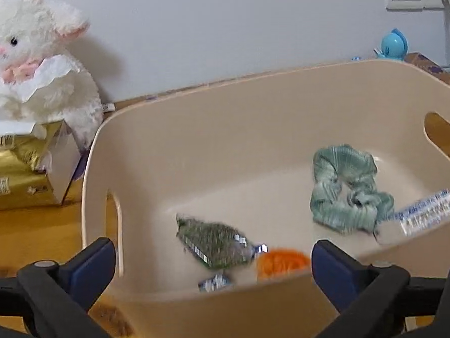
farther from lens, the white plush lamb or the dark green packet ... The white plush lamb.
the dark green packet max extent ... 6 cm.
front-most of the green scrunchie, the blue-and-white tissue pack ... The blue-and-white tissue pack.
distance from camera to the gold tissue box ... 38 cm.
